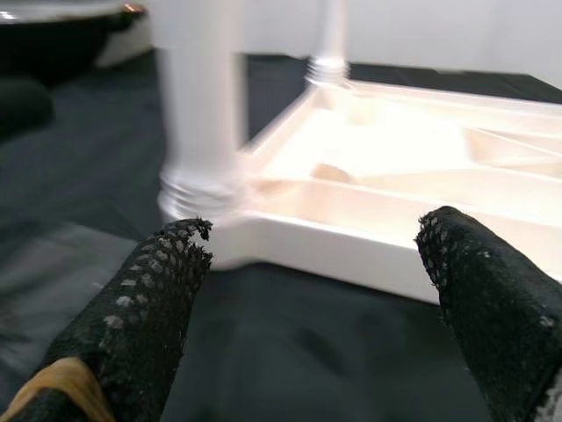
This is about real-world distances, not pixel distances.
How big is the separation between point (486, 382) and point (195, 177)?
0.172 m

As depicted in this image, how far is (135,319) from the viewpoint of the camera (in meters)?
0.062

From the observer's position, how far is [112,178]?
32.0 cm

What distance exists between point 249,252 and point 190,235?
0.149m

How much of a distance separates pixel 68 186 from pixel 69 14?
33.8 cm

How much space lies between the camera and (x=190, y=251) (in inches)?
3.51

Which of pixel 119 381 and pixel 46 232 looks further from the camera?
pixel 46 232

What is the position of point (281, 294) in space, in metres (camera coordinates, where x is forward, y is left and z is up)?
(0.225, -0.001, -0.057)

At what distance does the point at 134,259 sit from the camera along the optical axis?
2.91 inches

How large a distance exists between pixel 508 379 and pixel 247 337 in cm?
15.7

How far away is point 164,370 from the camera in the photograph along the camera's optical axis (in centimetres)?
7.1

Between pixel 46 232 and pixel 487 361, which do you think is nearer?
pixel 487 361

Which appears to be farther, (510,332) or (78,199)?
(78,199)

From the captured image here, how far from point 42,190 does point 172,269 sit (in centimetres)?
28.0

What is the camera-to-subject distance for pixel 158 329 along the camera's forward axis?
68 mm

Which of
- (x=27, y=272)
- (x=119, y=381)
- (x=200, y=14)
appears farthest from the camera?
(x=27, y=272)

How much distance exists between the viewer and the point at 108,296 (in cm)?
6.3

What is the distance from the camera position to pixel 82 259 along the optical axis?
23.9 centimetres

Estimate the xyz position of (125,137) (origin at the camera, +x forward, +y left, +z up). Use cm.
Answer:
(38.5, 16.7, 7.3)

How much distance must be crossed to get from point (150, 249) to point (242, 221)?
0.485 feet

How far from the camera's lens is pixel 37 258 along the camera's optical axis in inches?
9.29

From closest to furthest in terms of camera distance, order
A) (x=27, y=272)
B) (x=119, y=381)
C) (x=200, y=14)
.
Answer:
(x=119, y=381)
(x=200, y=14)
(x=27, y=272)

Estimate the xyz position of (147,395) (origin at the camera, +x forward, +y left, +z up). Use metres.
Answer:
(0.065, 0.024, -0.035)
